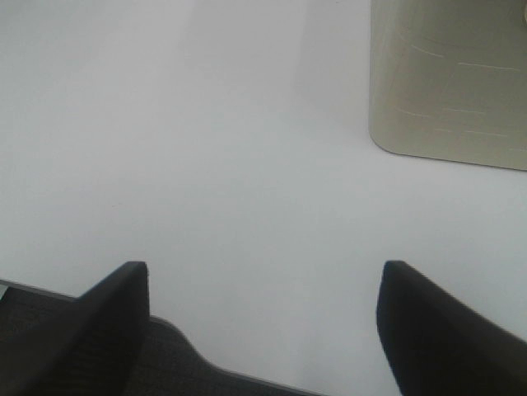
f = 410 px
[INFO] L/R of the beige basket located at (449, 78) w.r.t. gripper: right
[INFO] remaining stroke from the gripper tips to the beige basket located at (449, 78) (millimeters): 231
